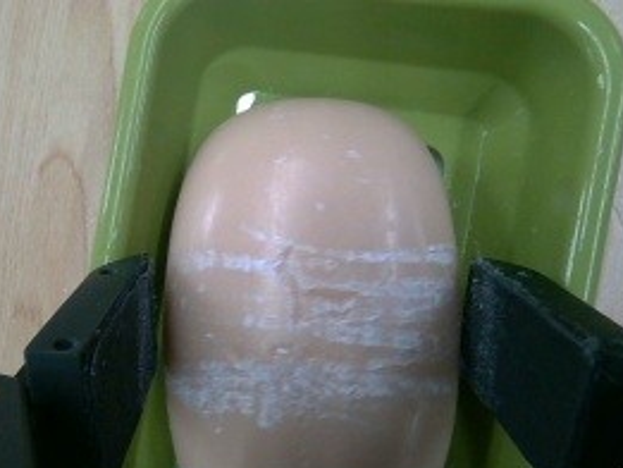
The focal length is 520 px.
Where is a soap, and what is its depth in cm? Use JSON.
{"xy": [311, 287], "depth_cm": 7.9}
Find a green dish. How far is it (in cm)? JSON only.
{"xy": [502, 72], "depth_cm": 10.5}
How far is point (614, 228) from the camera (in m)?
0.122
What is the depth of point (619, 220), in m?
0.121
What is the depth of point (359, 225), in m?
0.080
